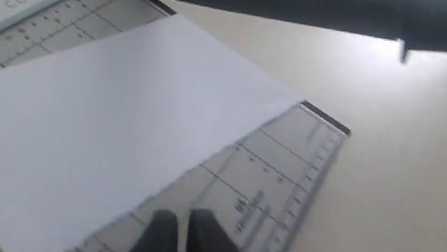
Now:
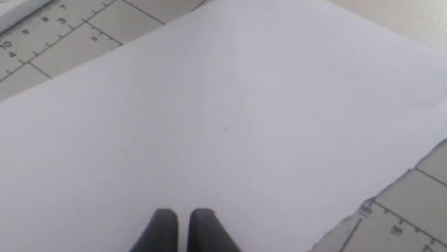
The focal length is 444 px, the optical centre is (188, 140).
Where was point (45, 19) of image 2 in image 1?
[46, 18]
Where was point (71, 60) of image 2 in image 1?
[66, 47]
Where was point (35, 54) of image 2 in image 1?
[42, 39]
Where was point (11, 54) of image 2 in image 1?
[26, 38]
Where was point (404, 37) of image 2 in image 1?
[264, 64]
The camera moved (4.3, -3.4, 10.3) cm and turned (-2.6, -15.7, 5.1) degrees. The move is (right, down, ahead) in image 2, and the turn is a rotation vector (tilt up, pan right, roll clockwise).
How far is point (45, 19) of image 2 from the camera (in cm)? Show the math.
Match in image 1: (46, 18)
Lens distortion: small
With the camera's turn undone = (46, 18) rotated by (2.6, 15.7, -5.1) degrees = (161, 10)
Shift in x = 161 - 45 = 116 px
Pixels from centre = 161 - 188 = -27 px
Depth = (focal length * move right - pixels from centre * move ahead) / shift = (444 * 4.3 - (-27) * 10.3) / 116 = (1909.2 - (-278.1)) / 116 = 2187.3 / 116 = 18.9 cm
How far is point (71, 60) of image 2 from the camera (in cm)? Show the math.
Match in image 1: (66, 47)
Lens distortion: small
With the camera's turn undone = (66, 47) rotated by (2.6, 15.7, -5.1) degrees = (182, 35)
Shift in x = 182 - 71 = 111 px
Pixels from centre = 182 - 188 = -6 px
Depth = (focal length * move right - pixels from centre * move ahead) / shift = (444 * 4.3 - (-6) * 10.3) / 111 = (1909.2 - (-61.8)) / 111 = 1971 / 111 = 17.8 cm
